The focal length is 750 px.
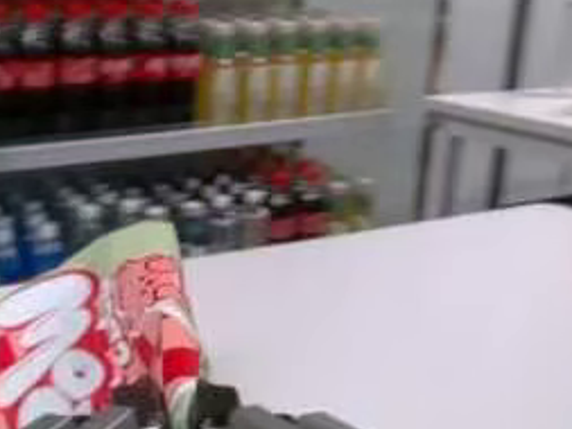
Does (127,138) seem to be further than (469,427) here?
Yes

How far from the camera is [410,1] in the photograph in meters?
1.570

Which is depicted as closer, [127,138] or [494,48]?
[127,138]

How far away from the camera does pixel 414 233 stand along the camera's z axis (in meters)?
0.714

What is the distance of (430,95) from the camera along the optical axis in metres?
1.512

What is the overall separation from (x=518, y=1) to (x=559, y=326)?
2.355 meters

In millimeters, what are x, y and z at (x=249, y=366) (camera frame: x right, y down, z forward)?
(-23, 91, 454)

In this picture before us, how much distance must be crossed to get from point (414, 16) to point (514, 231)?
914 millimetres

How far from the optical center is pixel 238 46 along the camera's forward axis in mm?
1412

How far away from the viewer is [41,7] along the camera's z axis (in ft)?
3.914

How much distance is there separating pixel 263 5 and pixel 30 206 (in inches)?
30.41

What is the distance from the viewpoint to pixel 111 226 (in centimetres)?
134.1

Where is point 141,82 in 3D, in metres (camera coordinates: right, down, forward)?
(-0.259, -0.236, 1.309)

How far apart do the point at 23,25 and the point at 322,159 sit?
851 mm

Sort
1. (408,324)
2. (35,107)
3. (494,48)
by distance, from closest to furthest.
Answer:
(408,324) → (35,107) → (494,48)

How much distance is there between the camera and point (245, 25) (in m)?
1.412

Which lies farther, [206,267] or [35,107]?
[35,107]

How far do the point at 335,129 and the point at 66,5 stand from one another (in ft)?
1.940

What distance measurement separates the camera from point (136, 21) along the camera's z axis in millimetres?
1290

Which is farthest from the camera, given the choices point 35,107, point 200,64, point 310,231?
point 310,231

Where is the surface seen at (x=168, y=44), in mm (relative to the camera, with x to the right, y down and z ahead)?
(-212, -306, 1324)

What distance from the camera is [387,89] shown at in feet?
5.370

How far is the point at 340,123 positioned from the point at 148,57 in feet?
1.426
